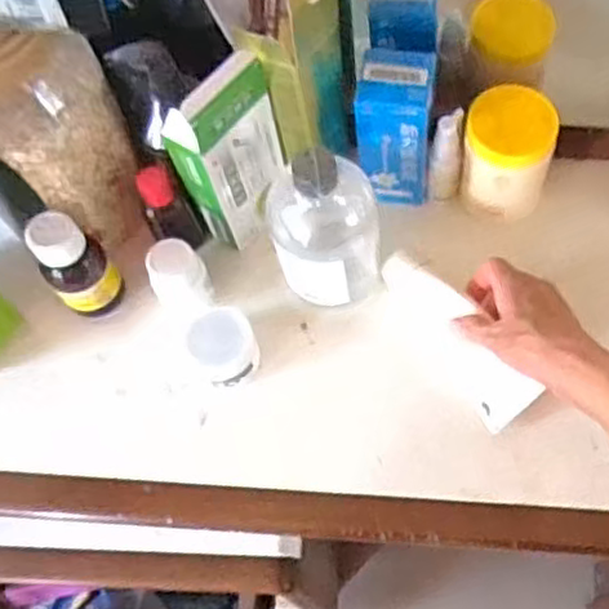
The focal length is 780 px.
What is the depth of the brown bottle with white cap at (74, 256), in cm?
59.4
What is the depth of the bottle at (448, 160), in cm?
64.6
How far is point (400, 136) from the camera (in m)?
0.607
